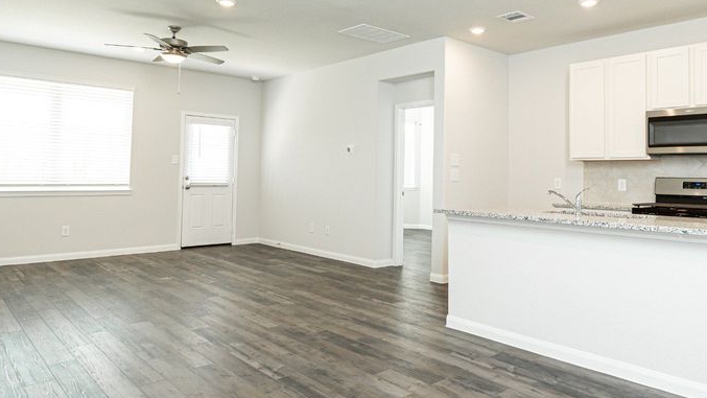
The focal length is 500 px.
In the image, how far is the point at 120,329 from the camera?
375 centimetres

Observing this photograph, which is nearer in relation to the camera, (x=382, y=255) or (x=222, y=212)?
(x=382, y=255)

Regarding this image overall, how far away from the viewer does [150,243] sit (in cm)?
760

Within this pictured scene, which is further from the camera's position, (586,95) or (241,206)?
(241,206)

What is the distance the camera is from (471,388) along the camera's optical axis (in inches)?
102

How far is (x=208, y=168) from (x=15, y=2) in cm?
352

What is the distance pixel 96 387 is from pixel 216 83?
20.2 feet

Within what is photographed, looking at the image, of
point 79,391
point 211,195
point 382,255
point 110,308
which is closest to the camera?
point 79,391

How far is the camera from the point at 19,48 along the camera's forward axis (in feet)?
21.8

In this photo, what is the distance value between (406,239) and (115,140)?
511 cm

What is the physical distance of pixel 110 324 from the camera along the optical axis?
389cm

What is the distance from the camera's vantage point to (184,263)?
21.5 ft

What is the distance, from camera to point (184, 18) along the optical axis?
5281 millimetres

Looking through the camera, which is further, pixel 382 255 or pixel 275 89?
pixel 275 89

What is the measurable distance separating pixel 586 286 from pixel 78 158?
6.66 meters

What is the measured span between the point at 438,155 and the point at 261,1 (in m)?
2.36

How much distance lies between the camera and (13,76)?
6603 mm

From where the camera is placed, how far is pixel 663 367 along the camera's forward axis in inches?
99.1

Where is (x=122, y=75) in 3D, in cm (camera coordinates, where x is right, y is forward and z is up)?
(-318, 733, 170)

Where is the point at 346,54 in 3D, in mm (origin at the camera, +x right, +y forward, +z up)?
(-71, 6567, 1854)

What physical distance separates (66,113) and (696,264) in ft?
23.9

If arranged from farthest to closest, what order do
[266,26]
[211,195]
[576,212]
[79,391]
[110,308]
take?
1. [211,195]
2. [266,26]
3. [110,308]
4. [576,212]
5. [79,391]

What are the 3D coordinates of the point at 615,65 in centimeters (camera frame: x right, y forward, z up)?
(257, 474, 131)
